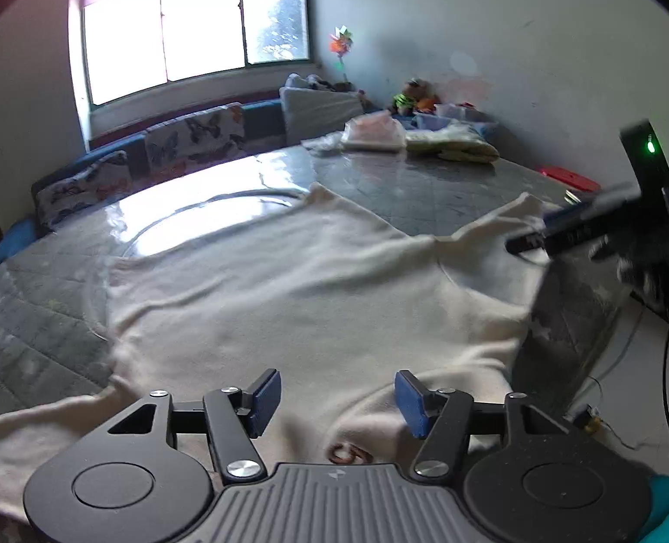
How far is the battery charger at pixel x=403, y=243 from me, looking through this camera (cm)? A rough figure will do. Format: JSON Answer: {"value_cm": null}
Point to the cream sweater, then give the depth in cm. Format: JSON Answer: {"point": [302, 289], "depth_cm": 25}
At which pixel can you see a glossy grey table, and how far away, in cm? Format: JSON Answer: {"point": [445, 184], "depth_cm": 45}
